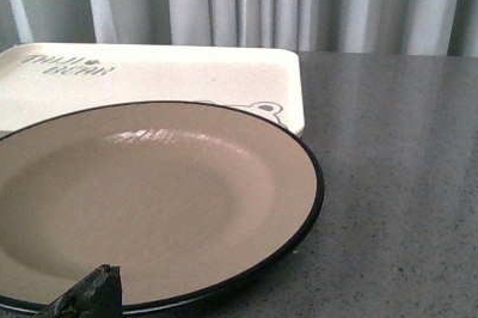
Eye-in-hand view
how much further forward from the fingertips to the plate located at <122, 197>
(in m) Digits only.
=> 0.196
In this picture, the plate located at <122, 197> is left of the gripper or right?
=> left
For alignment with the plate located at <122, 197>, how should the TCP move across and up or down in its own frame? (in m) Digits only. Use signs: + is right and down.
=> [-0.106, 0.107]
